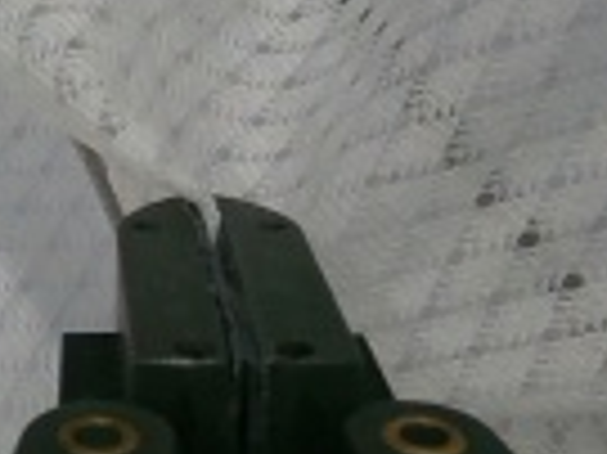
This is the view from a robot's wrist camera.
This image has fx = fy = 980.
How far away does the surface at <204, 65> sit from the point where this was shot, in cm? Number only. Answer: 15.8
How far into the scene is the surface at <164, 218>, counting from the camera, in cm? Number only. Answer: 10.5
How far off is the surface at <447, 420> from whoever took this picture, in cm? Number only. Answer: 7.6
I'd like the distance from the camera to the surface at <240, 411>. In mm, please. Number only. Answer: 81
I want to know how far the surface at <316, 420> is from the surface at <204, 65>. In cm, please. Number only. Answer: 9.0
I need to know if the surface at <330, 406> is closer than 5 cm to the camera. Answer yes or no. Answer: No
